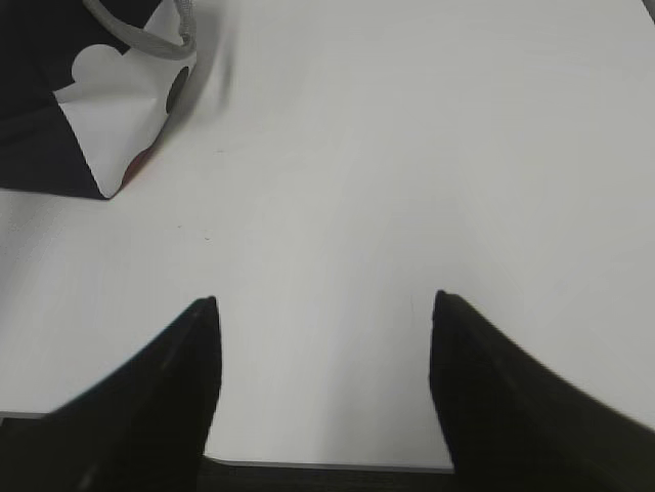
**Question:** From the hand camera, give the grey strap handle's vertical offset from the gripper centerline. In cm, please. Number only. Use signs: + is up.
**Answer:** 4.5

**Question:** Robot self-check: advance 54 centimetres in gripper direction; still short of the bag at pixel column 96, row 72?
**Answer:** nope

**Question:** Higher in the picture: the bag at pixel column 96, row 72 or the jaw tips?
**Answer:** the bag at pixel column 96, row 72

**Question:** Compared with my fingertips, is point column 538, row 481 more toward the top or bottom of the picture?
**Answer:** bottom

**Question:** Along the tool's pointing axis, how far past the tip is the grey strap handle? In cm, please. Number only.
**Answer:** 29.2

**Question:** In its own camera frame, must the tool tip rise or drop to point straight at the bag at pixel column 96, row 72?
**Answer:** up

